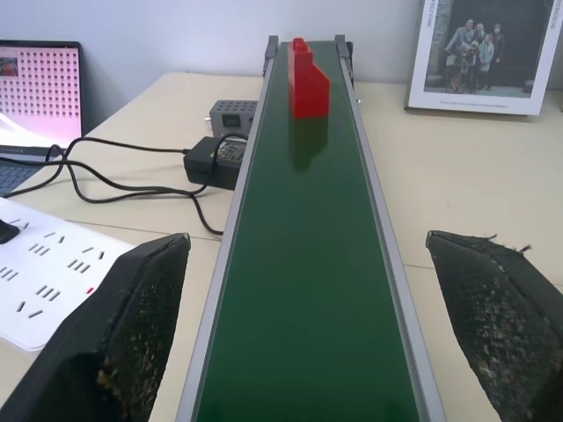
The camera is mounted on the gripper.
closest between the surface at column 427, row 66 and the surface at column 360, row 172: The surface at column 360, row 172.
the surface at column 537, row 296 camera range: 0.063 m.
far object the surface at column 116, row 283 vs the surface at column 454, row 214: The surface at column 454, row 214.
